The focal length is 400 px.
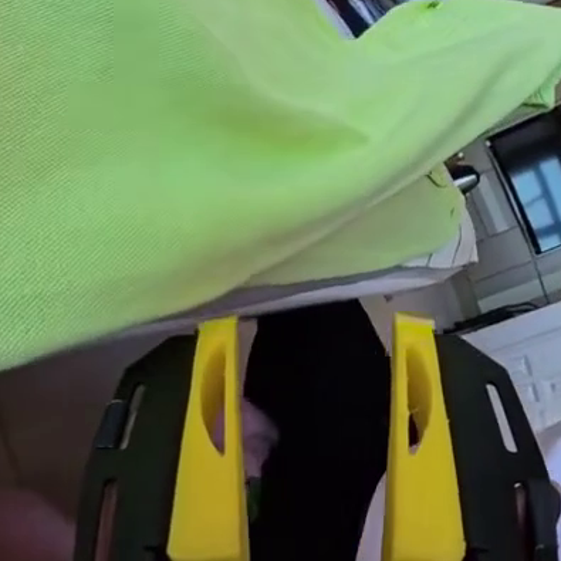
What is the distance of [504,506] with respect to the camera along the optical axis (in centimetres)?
6.1

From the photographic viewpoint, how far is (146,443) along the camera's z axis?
78 millimetres

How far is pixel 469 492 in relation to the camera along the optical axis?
0.212 feet

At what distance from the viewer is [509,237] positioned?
3545 millimetres

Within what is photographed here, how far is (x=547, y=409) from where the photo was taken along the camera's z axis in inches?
73.69

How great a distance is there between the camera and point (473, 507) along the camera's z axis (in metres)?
0.06

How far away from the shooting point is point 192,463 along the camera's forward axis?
74 mm

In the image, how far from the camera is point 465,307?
3736 millimetres

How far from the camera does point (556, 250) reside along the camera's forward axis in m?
3.31
